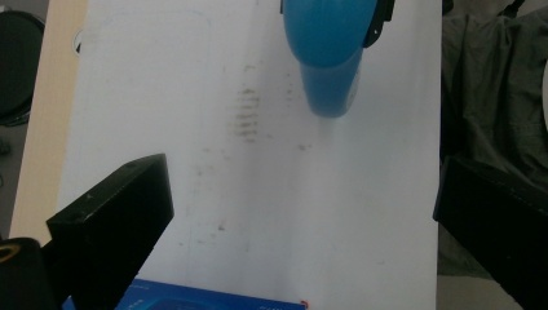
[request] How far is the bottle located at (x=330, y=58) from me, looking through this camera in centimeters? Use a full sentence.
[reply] Judging by eye, the bottle located at (x=330, y=58) is 17 centimeters from the camera.
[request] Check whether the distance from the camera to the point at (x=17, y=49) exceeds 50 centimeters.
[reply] Yes.
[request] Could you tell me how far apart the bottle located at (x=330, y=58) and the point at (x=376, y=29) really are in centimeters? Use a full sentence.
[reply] The real-world distance between the bottle located at (x=330, y=58) and the point at (x=376, y=29) is approximately 5 centimeters.
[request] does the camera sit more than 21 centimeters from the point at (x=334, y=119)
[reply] Yes.
